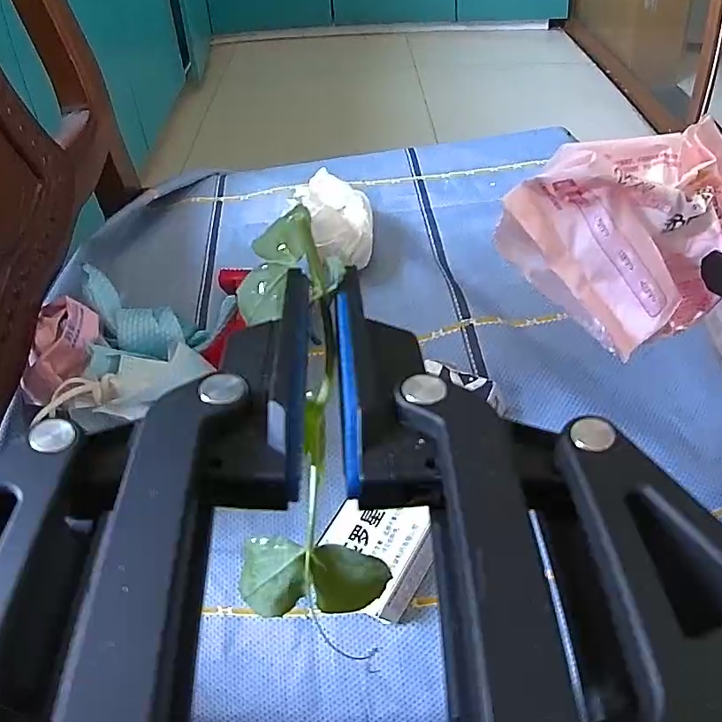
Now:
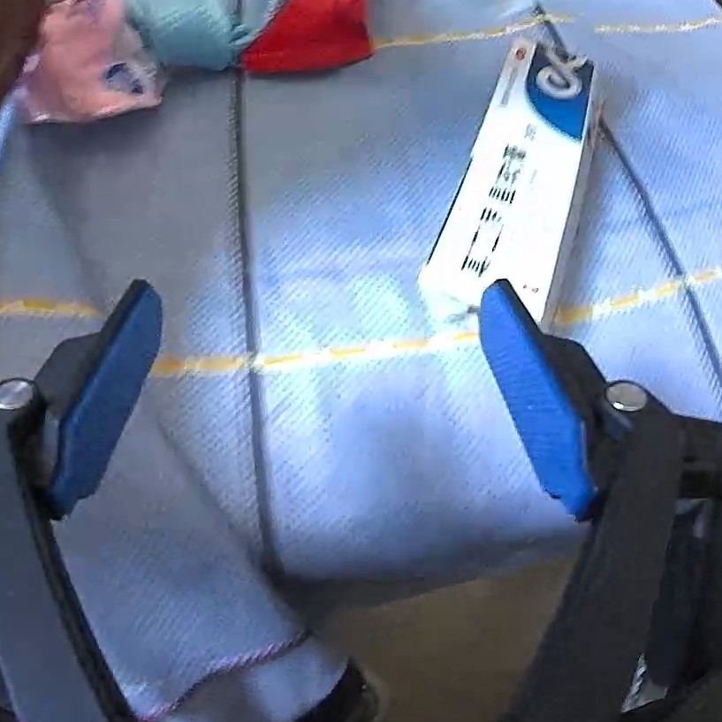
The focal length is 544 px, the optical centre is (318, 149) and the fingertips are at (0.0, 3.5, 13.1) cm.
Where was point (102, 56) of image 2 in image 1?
[83, 365]
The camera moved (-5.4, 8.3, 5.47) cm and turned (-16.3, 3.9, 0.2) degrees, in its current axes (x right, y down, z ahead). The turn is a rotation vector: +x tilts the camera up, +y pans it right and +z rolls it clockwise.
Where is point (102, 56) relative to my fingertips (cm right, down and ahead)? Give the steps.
Same point in image 1: (83, 365)
Lens distortion: too large to triangulate
Depth ≈ 22.0 cm
Right of the camera ≈ -9.3 cm
Down from the camera ≈ -4.0 cm
Offset = (right, down, depth) − fingertips = (-9.3, -4.0, 22.0) − (0.0, 3.5, 13.1) = (-9.3, -7.5, 8.9) cm
Between the fingers? no
